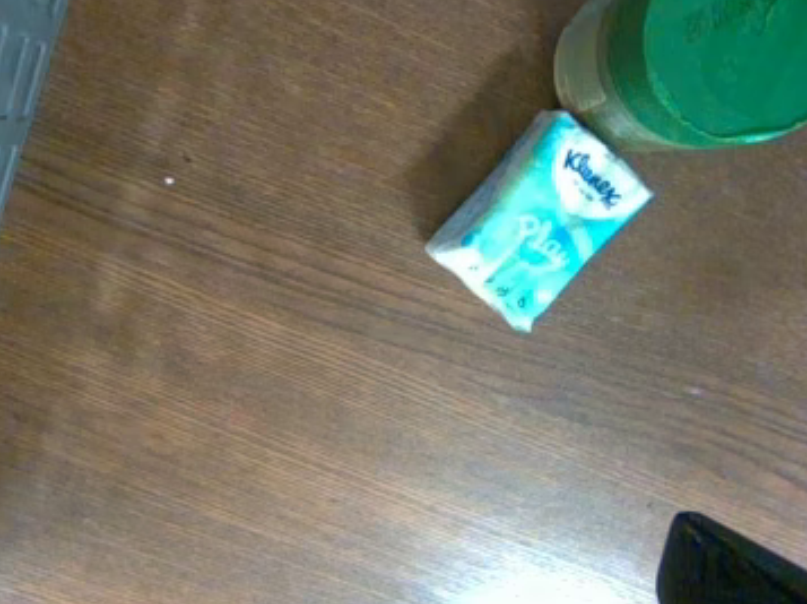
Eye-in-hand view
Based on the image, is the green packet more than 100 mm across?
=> no
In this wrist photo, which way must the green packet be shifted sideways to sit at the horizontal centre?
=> left
